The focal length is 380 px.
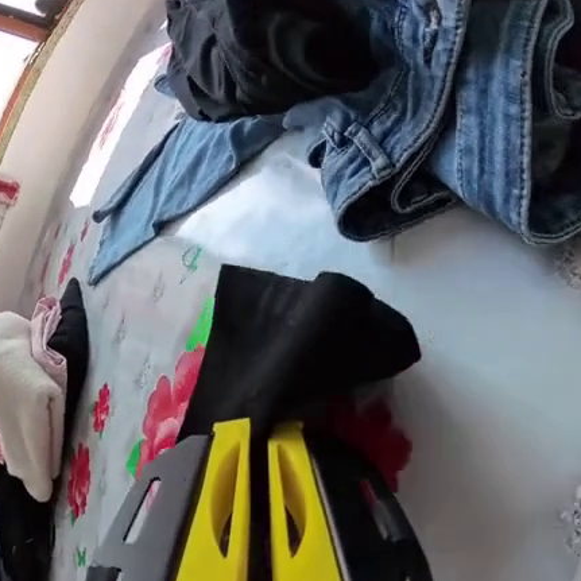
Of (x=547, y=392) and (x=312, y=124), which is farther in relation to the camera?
(x=312, y=124)

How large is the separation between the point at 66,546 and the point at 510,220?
78.3 centimetres

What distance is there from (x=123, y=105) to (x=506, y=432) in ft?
4.650

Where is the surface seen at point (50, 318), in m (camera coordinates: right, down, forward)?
(-0.459, 0.026, 0.652)

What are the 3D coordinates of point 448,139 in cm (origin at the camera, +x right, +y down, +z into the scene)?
(8.1, -8.3, 19.2)

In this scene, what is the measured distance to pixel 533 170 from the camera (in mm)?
154

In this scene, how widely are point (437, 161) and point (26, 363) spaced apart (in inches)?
25.44

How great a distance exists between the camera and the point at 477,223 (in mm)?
212

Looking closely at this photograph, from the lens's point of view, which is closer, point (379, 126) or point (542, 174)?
point (542, 174)

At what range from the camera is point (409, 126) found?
209 millimetres

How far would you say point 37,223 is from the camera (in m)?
1.514

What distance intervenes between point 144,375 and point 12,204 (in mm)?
1458

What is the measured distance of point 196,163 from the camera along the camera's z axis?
1.672 feet

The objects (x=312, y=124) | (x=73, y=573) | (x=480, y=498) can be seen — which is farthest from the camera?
(x=73, y=573)

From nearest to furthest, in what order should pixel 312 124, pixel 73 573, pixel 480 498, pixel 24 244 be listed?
pixel 480 498 → pixel 312 124 → pixel 73 573 → pixel 24 244

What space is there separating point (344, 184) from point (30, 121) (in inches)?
66.90

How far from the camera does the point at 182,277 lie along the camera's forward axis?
1.433ft

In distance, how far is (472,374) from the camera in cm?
18.1

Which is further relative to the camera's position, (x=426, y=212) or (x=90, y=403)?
(x=90, y=403)

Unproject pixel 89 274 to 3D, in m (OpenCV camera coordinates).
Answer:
(-0.413, -0.056, 0.744)

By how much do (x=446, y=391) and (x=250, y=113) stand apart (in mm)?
318

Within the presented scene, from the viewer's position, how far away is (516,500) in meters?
0.138

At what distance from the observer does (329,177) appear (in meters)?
0.248
